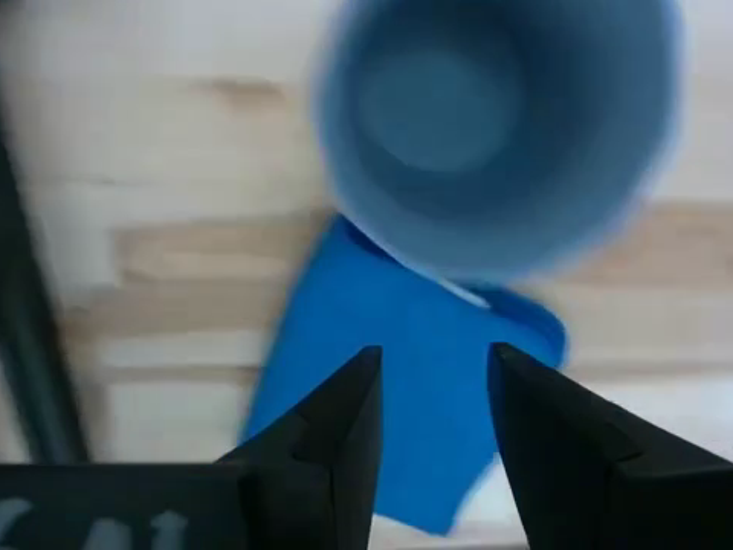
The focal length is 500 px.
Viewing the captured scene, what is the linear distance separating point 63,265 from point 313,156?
0.405ft

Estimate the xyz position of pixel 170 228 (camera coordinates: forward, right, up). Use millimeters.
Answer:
(222, -86, 21)

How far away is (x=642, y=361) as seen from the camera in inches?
10.37

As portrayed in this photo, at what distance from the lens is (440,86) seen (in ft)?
0.656

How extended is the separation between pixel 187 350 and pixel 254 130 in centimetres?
11.4

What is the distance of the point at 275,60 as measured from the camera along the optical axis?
0.196 meters

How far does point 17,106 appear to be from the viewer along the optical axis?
19.8 centimetres

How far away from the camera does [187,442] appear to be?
0.894ft

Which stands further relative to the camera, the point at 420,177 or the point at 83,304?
the point at 83,304

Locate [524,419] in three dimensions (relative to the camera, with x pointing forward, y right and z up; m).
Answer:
(0.082, 0.027, -0.024)

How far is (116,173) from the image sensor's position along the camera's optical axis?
0.211 meters

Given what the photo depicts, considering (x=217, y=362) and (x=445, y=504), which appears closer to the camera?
(x=217, y=362)

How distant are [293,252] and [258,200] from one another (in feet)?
0.092

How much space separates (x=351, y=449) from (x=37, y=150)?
206mm

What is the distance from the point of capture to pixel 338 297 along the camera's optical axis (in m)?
0.235

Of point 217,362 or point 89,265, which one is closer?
point 89,265

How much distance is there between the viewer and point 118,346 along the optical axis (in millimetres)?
246

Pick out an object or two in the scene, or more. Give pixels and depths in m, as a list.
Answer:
- grey-blue mug [497, 130]: 0.206 m
